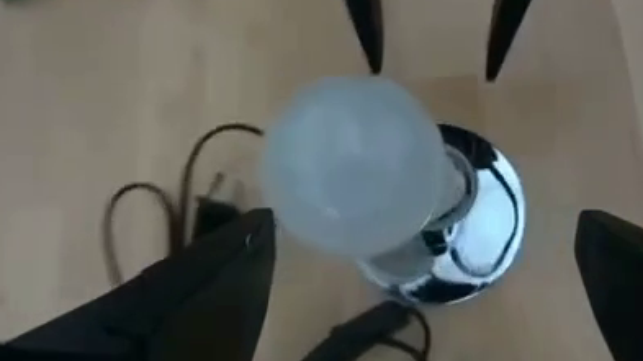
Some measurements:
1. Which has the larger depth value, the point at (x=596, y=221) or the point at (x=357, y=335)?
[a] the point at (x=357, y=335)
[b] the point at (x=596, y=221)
[a]
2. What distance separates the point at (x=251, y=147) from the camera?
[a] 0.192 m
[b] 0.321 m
[b]
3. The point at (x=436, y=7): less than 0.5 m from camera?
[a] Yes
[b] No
[a]
